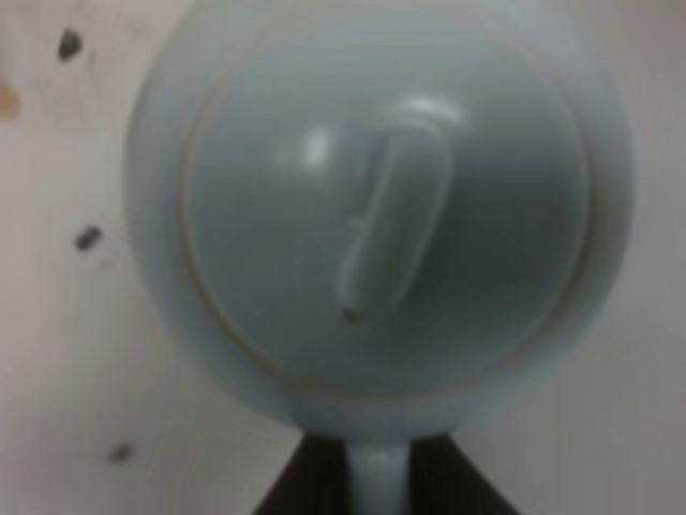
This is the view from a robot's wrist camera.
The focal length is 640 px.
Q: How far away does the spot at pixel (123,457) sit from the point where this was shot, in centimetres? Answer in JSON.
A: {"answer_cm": 25.2}
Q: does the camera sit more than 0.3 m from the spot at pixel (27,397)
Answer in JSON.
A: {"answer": false}
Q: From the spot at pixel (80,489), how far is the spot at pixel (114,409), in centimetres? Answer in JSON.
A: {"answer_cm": 3.0}
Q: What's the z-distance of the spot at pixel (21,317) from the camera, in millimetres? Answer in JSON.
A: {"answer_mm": 227}
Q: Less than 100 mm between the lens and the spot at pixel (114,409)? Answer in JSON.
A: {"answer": false}
